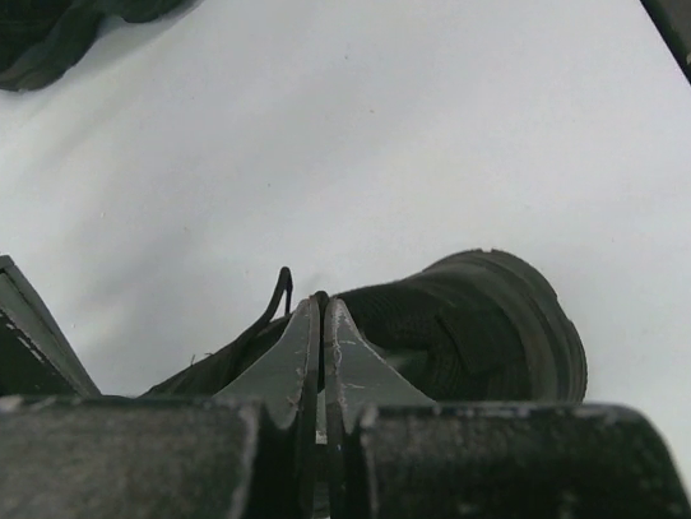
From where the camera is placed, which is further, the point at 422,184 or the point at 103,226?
the point at 103,226

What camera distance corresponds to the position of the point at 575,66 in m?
0.24

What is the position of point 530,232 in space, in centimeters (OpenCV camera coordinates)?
(8.9, -1.3, 24.1)

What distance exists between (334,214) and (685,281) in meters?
0.17

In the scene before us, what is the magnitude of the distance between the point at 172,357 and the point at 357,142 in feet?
0.63

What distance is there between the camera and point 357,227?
0.928 ft

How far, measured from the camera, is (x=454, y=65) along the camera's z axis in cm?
26.3

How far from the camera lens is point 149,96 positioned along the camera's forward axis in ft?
1.20

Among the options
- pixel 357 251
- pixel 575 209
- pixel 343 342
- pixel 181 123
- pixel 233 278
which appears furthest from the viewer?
pixel 181 123

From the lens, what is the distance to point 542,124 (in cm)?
24.2

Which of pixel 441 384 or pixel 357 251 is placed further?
pixel 357 251

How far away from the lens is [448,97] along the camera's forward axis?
264 millimetres

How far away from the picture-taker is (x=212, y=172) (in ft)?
1.09

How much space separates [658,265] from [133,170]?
0.34 m

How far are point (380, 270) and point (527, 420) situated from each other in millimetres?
241

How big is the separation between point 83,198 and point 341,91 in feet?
0.78

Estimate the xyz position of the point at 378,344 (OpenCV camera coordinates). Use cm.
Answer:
(1.0, 2.6, 15.1)

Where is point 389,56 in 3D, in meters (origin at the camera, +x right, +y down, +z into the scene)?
(0.025, -0.114, 0.280)

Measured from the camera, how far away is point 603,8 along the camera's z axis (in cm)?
23.3

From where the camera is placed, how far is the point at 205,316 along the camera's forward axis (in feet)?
1.08

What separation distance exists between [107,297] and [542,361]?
32.0cm

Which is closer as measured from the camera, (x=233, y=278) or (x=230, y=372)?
(x=230, y=372)

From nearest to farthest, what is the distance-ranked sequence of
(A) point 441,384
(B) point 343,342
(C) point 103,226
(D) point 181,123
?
(B) point 343,342 → (A) point 441,384 → (D) point 181,123 → (C) point 103,226
